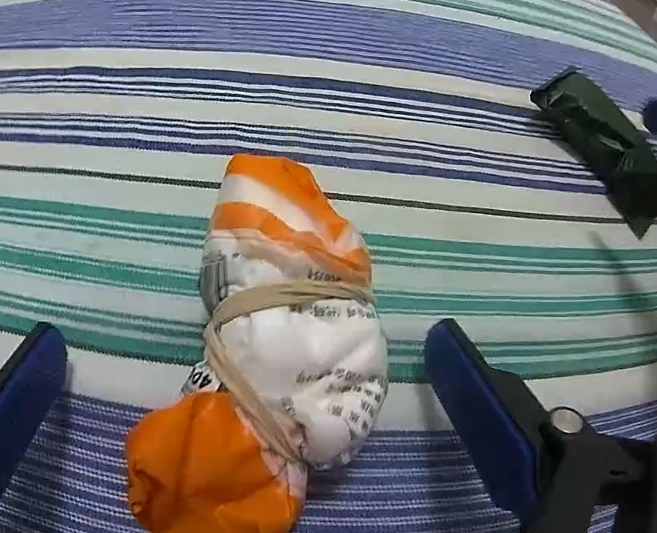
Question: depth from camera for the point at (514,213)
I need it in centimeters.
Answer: 16.2 centimeters or so.

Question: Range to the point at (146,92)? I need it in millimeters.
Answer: 163 millimeters, roughly.

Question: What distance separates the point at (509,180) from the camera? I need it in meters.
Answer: The depth is 0.169 meters.

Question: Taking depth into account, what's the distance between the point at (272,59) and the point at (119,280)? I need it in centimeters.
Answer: The distance is about 11.6 centimeters.

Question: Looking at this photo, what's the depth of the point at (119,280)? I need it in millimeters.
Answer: The depth is 127 millimeters.

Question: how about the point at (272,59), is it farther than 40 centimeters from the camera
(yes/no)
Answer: No.

